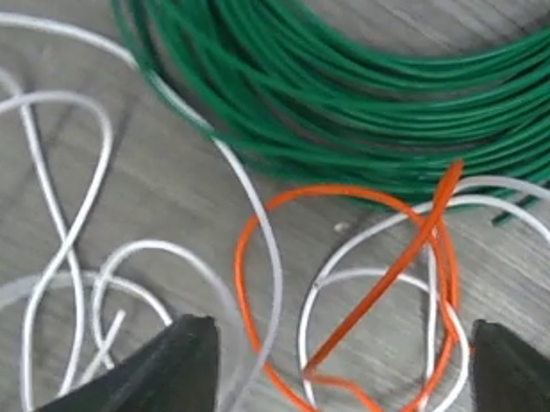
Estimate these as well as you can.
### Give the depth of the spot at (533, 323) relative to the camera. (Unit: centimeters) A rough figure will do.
19 centimeters

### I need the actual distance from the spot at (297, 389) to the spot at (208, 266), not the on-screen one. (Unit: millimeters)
43 millimeters

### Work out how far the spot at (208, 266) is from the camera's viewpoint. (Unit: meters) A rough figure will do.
0.18 meters

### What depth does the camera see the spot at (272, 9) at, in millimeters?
157 millimeters

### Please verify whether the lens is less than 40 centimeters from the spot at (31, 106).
Yes

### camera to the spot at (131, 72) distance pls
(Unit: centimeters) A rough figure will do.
17 centimeters

